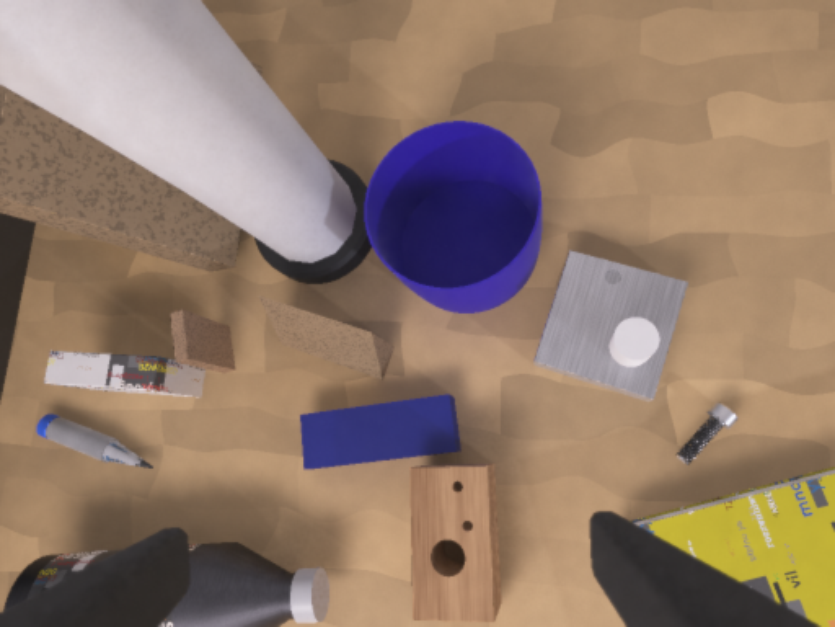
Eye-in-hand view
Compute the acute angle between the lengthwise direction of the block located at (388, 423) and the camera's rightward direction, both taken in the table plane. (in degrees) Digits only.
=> 7
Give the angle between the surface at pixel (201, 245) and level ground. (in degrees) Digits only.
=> 63
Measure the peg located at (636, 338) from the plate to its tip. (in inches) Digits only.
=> 1.2
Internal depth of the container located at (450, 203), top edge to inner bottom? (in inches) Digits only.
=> 3.0
